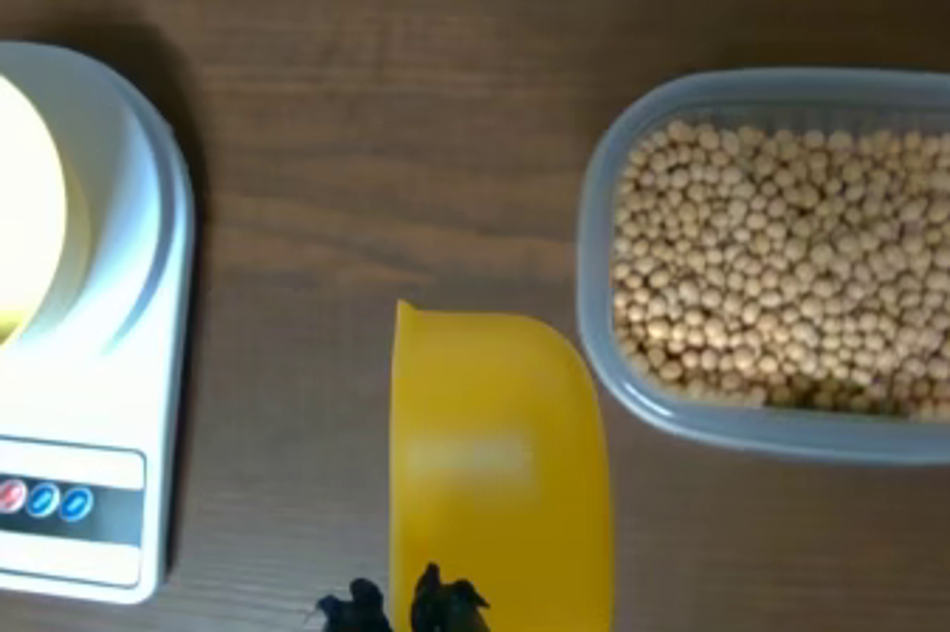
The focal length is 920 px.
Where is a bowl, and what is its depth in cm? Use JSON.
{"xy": [864, 102], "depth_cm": 29.0}
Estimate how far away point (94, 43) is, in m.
0.400
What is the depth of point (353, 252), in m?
0.377
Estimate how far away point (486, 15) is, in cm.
37.9
